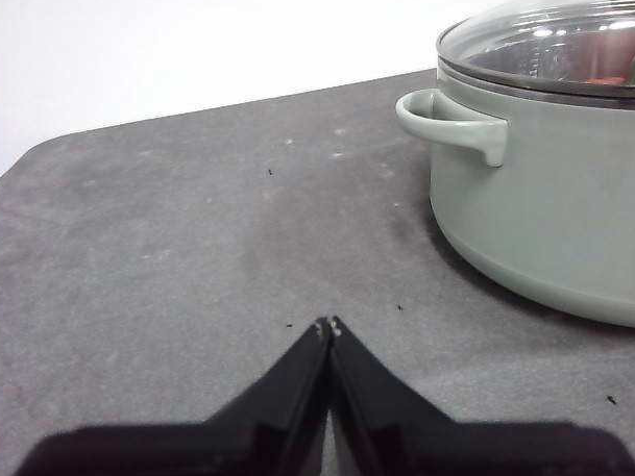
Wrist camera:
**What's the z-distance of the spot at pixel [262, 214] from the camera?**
It's roughly 44.1 cm from the lens.

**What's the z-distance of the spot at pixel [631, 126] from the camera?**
It's roughly 19.3 cm from the lens.

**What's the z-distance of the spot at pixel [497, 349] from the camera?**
It's roughly 26.7 cm from the lens.

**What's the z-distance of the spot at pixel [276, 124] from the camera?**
It's roughly 64.3 cm from the lens.

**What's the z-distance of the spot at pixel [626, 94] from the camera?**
It's roughly 19.1 cm from the lens.

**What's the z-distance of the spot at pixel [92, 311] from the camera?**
It's roughly 35.1 cm from the lens.

